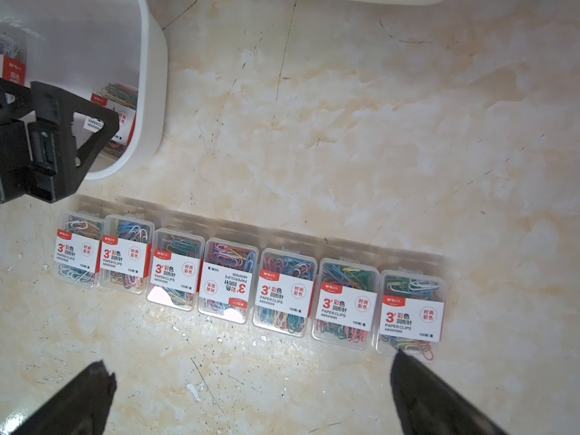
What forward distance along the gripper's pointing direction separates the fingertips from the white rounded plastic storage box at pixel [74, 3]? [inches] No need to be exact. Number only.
11
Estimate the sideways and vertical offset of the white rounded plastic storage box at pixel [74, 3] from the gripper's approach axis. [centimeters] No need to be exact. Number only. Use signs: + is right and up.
(-17, 13)
